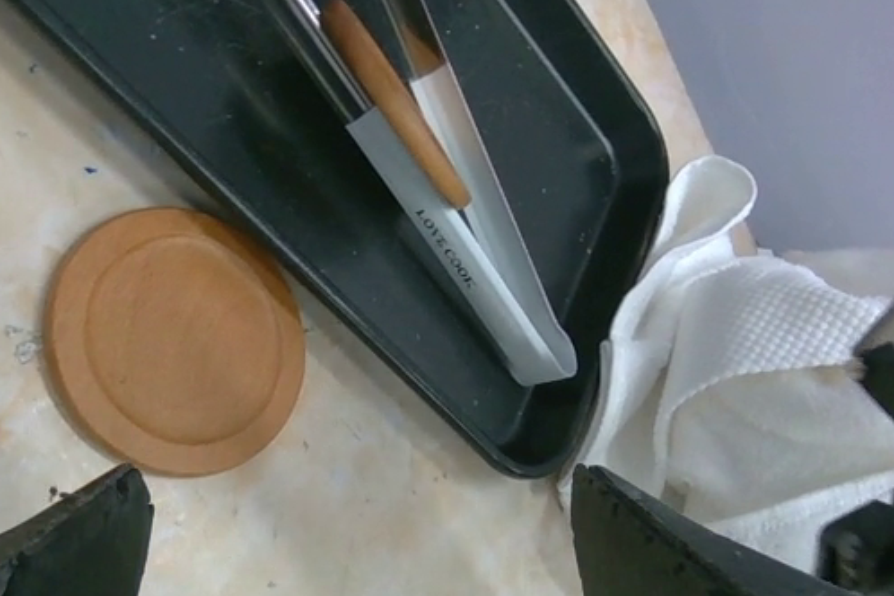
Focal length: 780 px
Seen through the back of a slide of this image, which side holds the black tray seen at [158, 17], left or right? Right
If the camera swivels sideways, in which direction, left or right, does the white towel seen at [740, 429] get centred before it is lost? Right
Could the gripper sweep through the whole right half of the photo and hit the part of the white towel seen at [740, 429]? Yes
